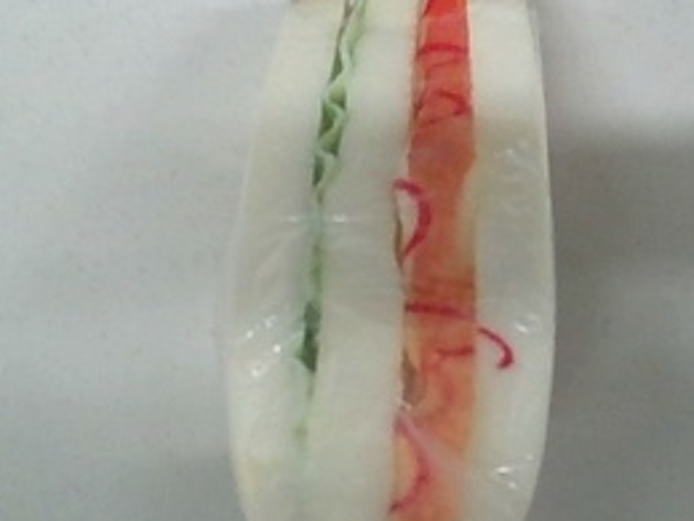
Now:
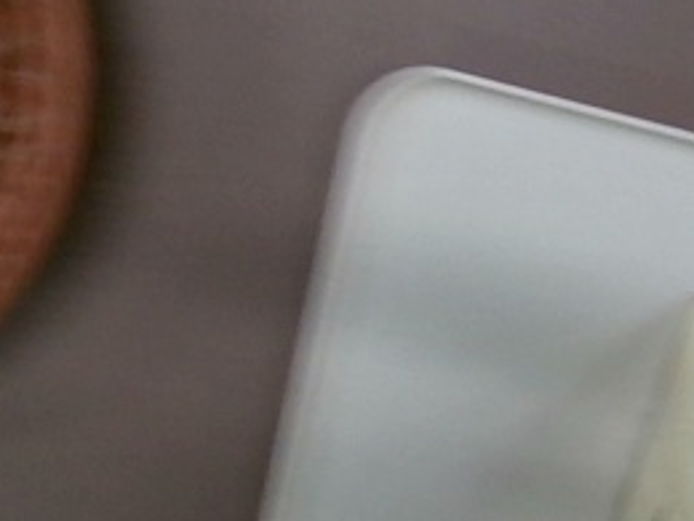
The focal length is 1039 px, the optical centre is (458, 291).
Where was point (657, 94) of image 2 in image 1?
out of view
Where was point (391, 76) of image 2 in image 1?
out of view
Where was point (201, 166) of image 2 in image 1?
out of view
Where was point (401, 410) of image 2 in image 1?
out of view
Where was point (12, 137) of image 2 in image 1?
out of view
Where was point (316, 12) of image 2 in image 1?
out of view
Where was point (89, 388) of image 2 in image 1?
out of view
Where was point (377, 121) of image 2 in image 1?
out of view
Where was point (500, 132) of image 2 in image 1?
out of view
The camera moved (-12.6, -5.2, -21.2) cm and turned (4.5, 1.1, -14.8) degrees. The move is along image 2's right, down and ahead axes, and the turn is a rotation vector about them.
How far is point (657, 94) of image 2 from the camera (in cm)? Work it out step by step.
Same point in image 1: out of view, so can't triangulate
Depth ≈ 42.3 cm
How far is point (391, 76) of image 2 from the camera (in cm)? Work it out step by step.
Same point in image 1: out of view, so can't triangulate
Depth ≈ 42.3 cm
